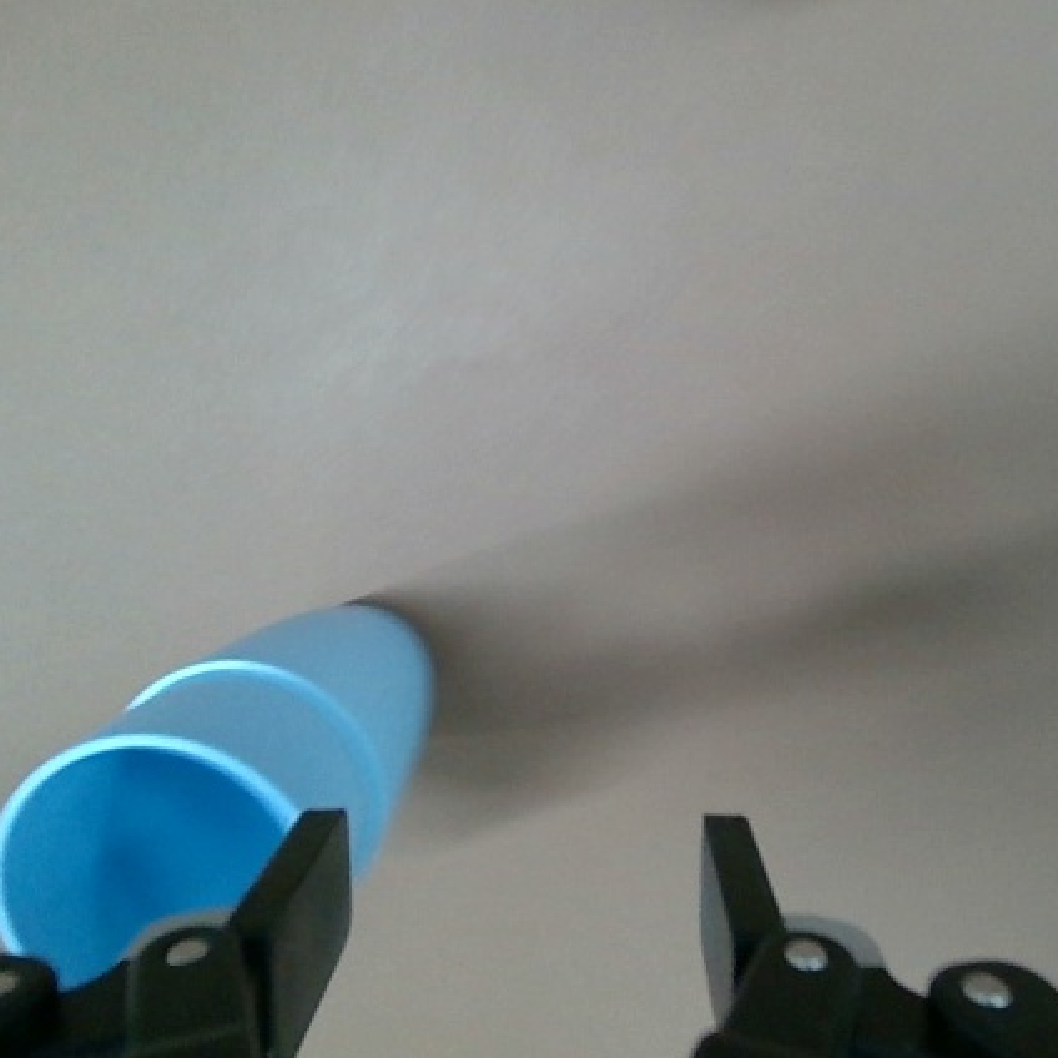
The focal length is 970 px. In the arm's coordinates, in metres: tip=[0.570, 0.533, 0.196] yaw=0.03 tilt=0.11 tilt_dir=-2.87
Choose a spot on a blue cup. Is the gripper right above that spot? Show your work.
Blue cup: pixel (153, 819)
Going straight down, the gripper lands at: (618, 598)
Offset right in the image ≈ -0.114 m
Offset up in the image ≈ -0.033 m
Image right, in the arm's axes = (cos(yaw), sin(yaw)) = (cos(0.03), sin(0.03)) = (1.000, 0.030)
Image up, in the arm's axes = (-sin(yaw), cos(yaw)) = (-0.030, 1.000)
Move = offset right × image right + offset up × image up = -0.114 × (1.000, 0.030) + (-0.033) × (-0.030, 1.000) = (-0.113, -0.036) m
Goal = tip + move = (0.570, 0.533) + (-0.113, -0.036) = (0.457, 0.497) m
Length of the move = √((-0.113)² + (-0.036)²) = 0.119 m
Lined up (within 0.02 m)? 0.119 ≥ 0.02, so no
